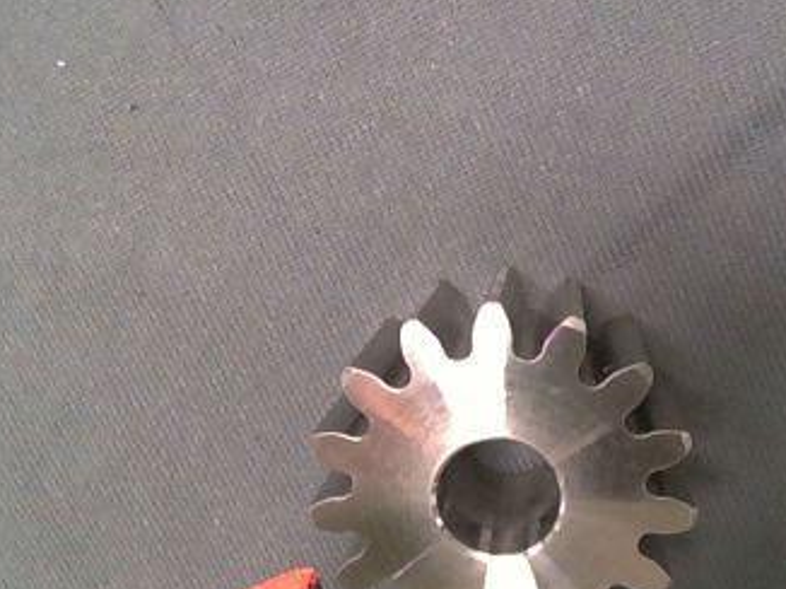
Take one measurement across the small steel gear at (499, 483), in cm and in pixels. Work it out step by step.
True size ≈ 5.0 cm
Endpoints: (396, 588), (640, 343)
Size in pixels = √((640 - 396)² + (588 - 343)²) = 346 px
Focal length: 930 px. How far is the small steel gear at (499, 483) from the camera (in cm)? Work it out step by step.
Depth = focal length · true size / size in pixels = 930 · 5.0 / 346 = 13.4 cm
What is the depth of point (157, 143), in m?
0.145
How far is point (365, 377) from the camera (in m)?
0.125
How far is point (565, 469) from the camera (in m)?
0.125
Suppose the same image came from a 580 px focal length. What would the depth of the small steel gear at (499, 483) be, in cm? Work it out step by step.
Depth = focal length · true size / size in pixels = 580 · 5.0 / 346 = 8.4 cm
